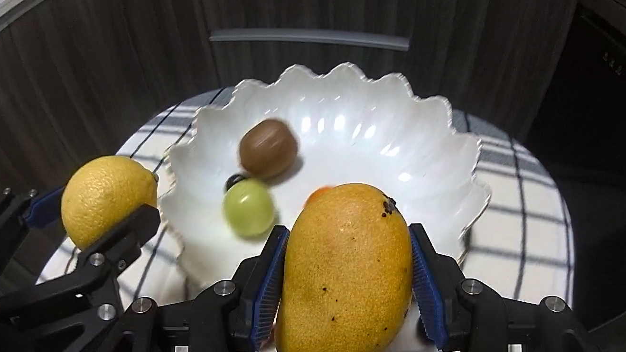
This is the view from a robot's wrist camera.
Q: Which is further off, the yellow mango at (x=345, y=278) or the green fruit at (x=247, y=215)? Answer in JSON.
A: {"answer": "green fruit"}
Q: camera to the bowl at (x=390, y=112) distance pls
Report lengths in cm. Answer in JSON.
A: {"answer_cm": 32.7}
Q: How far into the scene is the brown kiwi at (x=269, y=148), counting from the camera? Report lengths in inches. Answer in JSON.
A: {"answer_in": 10.8}
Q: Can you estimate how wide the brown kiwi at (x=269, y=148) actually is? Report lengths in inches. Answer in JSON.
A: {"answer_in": 2.5}
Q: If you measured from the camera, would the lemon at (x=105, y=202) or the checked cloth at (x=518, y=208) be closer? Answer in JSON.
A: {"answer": "lemon"}
